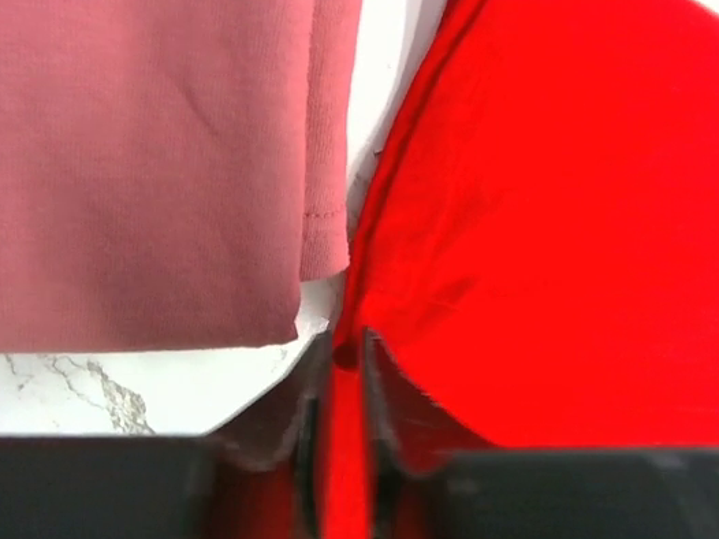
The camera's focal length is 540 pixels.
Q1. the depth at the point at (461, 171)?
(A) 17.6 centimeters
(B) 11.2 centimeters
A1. A

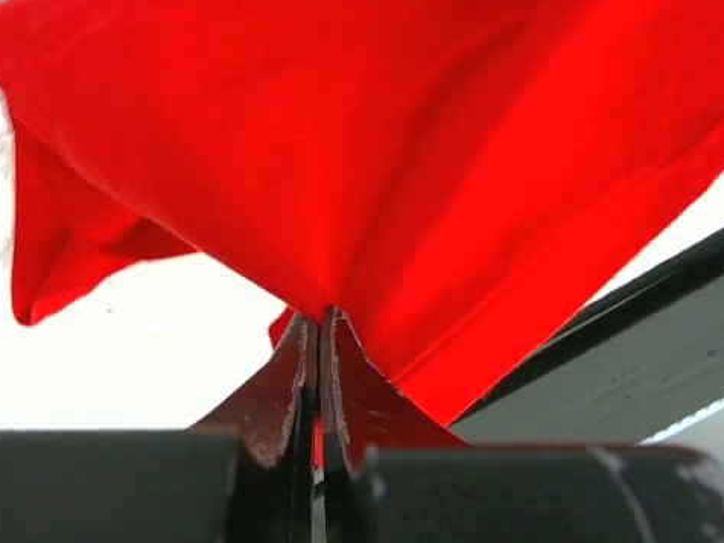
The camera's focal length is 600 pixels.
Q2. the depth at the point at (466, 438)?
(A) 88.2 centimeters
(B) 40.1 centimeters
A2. B

